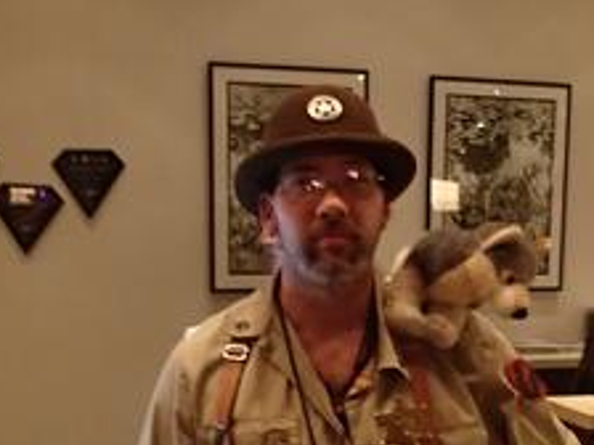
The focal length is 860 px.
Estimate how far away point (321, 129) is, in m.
1.224
